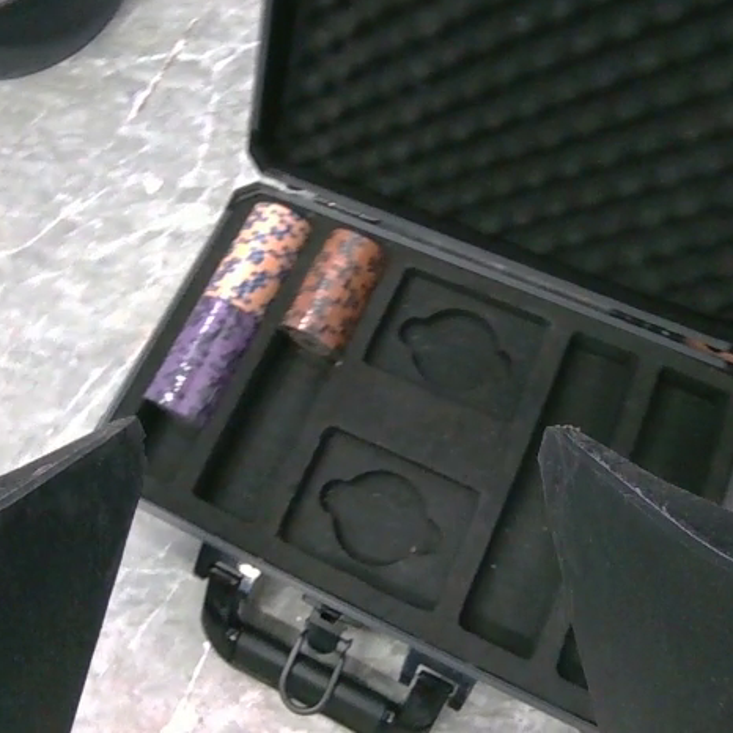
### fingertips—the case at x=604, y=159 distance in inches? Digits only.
11.2

